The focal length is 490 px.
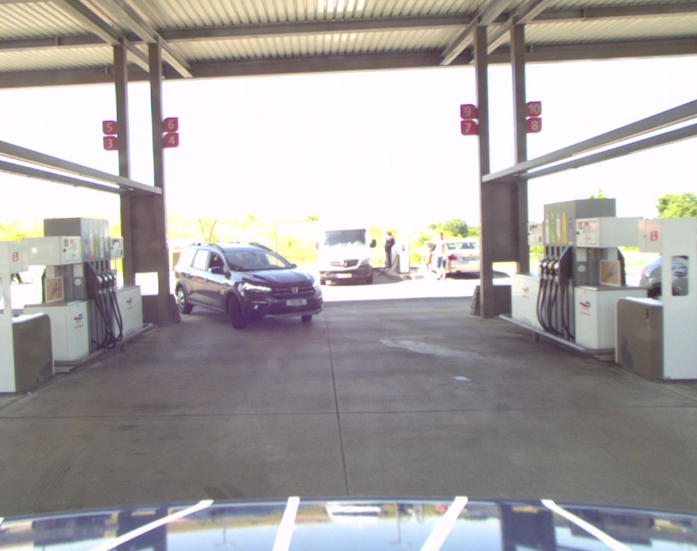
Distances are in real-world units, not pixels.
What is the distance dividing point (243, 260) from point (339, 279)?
7.79 meters

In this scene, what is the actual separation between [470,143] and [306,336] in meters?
4.73

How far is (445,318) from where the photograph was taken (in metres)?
10.9

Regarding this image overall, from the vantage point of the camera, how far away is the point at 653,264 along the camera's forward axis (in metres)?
5.34

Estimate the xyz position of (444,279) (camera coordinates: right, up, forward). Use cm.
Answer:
(340, -11, 1895)

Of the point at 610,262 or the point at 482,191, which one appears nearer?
the point at 610,262

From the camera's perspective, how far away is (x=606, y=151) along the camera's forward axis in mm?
5574

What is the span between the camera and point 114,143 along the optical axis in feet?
29.6

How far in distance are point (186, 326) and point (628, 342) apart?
7.98 meters

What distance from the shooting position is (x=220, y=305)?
31.7 ft

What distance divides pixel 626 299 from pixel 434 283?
39.8 ft

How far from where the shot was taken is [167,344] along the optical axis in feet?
27.7

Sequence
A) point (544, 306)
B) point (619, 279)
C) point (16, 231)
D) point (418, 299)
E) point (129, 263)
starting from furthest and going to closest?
point (16, 231)
point (418, 299)
point (129, 263)
point (544, 306)
point (619, 279)

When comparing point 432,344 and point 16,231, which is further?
point 16,231

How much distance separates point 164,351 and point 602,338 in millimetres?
6234

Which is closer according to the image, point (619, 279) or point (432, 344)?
point (619, 279)

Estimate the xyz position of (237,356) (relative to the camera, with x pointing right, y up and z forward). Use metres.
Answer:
(-1.75, -1.22, 7.43)

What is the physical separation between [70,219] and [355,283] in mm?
47569

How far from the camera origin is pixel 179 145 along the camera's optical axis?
9319 millimetres

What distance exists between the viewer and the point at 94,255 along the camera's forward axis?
6.70 m

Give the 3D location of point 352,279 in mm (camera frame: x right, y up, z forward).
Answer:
(7, -111, 17558)

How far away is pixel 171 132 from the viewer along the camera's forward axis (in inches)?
357

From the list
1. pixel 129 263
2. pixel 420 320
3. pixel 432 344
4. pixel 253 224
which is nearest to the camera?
pixel 432 344
